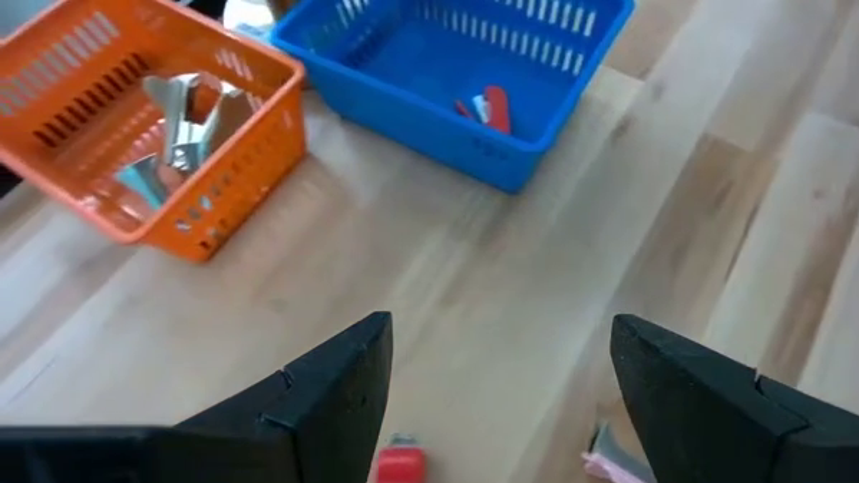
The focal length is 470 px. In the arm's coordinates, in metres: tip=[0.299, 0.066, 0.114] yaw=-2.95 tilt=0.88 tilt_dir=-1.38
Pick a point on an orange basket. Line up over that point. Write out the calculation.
Orange basket: pixel (81, 119)
Spot straight below the gripper: (485, 434)
Offset right in the image: about -0.242 m
Offset up in the image: about 0.176 m
Image right, in the arm's axes = (cos(yaw), sin(yaw)) = (cos(-2.95), sin(-2.95)) = (-0.982, -0.190)
Image up, in the arm's axes = (-sin(yaw), cos(yaw)) = (0.190, -0.982)
Move = offset right * image right + offset up * image up = -0.242 * (-0.982, -0.190) + 0.176 * (0.190, -0.982) = (0.271, -0.127) m
Target = tip + move = (0.299, 0.066) + (0.271, -0.127) = (0.570, -0.061) m
Distance to move = sqrt(0.271^2 + (-0.127)^2) = 0.299 m
Already lined up (within 0.02 m)? 0.299 >= 0.02, so no
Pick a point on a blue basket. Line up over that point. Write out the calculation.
Blue basket: pixel (403, 56)
Spot straight below the gripper: (485, 434)
Offset right in the image: about -0.048 m
Offset up in the image: about 0.228 m
Image right, in the arm's axes = (cos(yaw), sin(yaw)) = (cos(-2.95), sin(-2.95)) = (-0.982, -0.190)
Image up, in the arm's axes = (-sin(yaw), cos(yaw)) = (0.190, -0.982)
Move = offset right * image right + offset up * image up = -0.048 * (-0.982, -0.190) + 0.228 * (0.190, -0.982) = (0.090, -0.215) m
Target = tip + move = (0.299, 0.066) + (0.090, -0.215) = (0.389, -0.149) m
Distance to move = sqrt(0.090^2 + (-0.215)^2) = 0.233 m
Already lined up (within 0.02 m)? 0.233 >= 0.02, so no
